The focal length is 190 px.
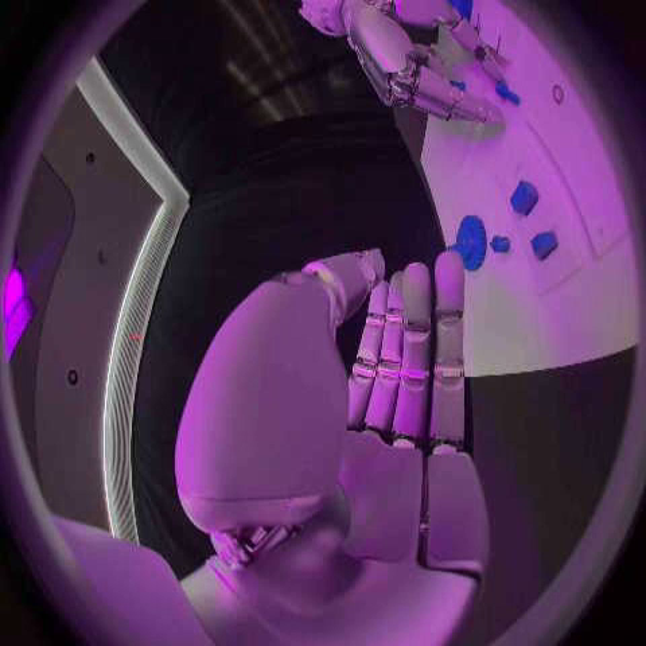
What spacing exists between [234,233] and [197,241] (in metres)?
0.401

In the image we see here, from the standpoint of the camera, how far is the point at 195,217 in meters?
1.205

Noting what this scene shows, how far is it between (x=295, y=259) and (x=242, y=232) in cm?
43.1

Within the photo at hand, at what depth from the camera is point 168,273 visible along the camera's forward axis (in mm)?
1077

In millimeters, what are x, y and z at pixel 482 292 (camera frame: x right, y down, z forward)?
(198, -30, 173)

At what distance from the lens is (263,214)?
94.3 centimetres

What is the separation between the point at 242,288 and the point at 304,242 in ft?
1.128

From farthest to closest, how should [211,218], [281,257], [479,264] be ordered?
[211,218]
[281,257]
[479,264]

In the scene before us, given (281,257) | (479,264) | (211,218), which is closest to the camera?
(479,264)

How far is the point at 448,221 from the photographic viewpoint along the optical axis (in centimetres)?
24.2

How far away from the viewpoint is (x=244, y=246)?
0.899 m

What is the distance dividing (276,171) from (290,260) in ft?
2.284

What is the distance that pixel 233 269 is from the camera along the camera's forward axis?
2.856ft

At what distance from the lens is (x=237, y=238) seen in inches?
37.00

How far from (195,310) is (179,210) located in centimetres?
109.1

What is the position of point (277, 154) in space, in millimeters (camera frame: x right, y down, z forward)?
(-363, -1051, 1144)

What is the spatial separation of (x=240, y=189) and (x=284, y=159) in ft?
1.224

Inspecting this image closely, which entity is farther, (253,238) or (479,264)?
(253,238)

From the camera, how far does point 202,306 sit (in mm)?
864

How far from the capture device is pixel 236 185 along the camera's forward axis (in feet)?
3.828

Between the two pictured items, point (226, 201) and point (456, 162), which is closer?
point (456, 162)

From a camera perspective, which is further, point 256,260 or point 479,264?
point 256,260

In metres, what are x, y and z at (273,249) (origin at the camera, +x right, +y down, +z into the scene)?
(-0.248, -0.286, 0.834)
